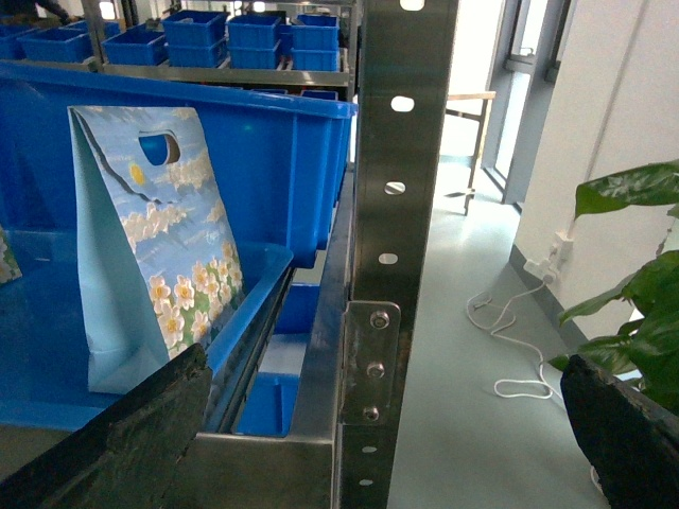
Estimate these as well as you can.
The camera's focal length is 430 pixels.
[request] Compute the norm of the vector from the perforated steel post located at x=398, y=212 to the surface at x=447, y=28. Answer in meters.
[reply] 0.101 m or so.
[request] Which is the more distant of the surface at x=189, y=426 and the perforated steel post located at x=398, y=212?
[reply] That's the perforated steel post located at x=398, y=212.
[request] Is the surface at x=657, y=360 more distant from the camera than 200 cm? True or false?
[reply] False.
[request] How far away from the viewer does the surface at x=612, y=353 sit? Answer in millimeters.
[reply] 833 mm.
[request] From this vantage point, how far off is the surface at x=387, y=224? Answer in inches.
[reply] Estimated at 10.4 in.
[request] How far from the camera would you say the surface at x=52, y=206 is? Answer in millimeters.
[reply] Its depth is about 421 mm.
